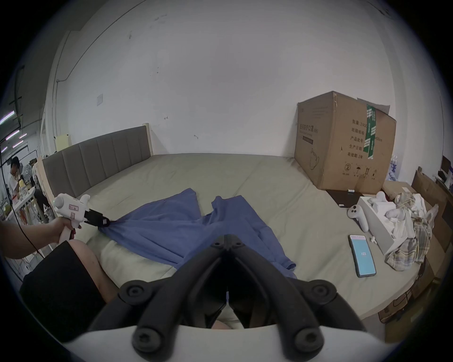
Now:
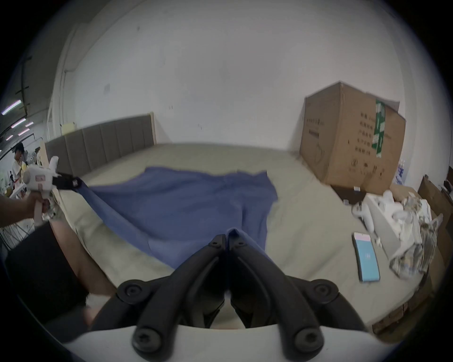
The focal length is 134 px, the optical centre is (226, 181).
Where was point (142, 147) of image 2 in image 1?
[140, 160]
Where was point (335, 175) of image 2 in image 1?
[330, 180]
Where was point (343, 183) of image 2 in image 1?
[337, 187]
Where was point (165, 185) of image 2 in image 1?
[172, 201]
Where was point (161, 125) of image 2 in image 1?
[157, 136]
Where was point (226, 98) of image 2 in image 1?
[221, 108]
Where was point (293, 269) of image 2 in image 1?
[299, 270]
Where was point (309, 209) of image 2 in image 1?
[308, 215]
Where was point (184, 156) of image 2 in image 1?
[184, 169]
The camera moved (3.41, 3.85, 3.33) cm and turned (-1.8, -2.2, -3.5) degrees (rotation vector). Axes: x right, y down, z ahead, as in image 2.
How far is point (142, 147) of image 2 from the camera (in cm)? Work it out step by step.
Same point in image 1: (140, 160)
Lens distortion: too large to triangulate
Depth ≈ 119.1 cm
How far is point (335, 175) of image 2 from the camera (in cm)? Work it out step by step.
Same point in image 1: (330, 180)
Lens distortion: too large to triangulate
Depth ≈ 50.7 cm
